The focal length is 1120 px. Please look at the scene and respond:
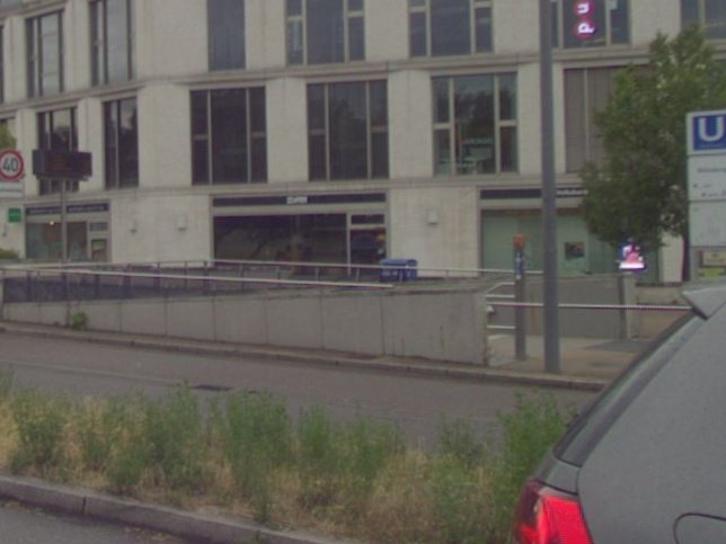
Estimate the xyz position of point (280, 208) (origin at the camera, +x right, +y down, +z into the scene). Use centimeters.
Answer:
(-291, -212, 3949)

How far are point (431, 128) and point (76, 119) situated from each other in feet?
45.6

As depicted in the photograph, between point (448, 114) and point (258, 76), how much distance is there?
26.0 ft

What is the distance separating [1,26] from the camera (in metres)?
45.6

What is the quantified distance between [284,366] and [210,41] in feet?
85.6

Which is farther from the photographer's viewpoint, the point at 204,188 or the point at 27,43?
the point at 27,43

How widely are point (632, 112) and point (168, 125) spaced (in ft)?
57.1

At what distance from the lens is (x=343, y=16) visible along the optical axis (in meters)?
39.4

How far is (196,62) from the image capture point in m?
39.7

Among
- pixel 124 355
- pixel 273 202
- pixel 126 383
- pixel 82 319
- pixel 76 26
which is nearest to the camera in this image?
pixel 126 383

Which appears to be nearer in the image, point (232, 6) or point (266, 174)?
point (266, 174)

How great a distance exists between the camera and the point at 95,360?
1587 cm

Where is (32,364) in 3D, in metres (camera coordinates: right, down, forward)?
(-4.62, 1.29, 15.39)

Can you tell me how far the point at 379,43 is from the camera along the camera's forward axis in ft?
128

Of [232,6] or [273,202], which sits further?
[232,6]

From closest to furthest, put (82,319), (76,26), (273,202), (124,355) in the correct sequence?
(124,355) → (82,319) → (273,202) → (76,26)

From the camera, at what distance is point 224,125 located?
43.2 m

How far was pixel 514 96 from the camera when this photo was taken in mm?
38986

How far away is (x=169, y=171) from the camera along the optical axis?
131 ft

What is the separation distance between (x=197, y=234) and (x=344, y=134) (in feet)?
20.2

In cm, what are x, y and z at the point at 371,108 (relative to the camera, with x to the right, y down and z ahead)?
(24, -550, 3962)

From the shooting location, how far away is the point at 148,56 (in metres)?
39.9

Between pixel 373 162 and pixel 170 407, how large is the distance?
28.6m
